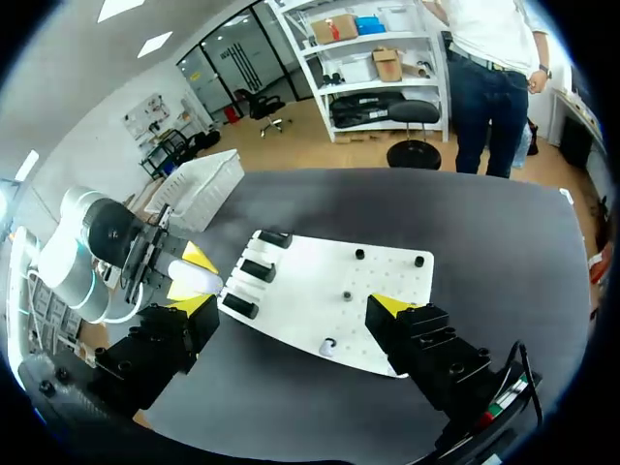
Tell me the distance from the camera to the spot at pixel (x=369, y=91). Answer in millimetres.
1681 mm

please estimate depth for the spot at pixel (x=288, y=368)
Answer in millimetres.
208 mm

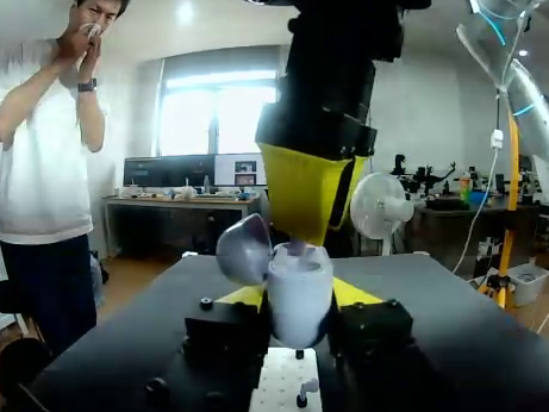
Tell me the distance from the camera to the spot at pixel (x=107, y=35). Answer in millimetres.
1899 mm

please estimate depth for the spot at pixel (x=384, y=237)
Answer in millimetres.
1102 mm

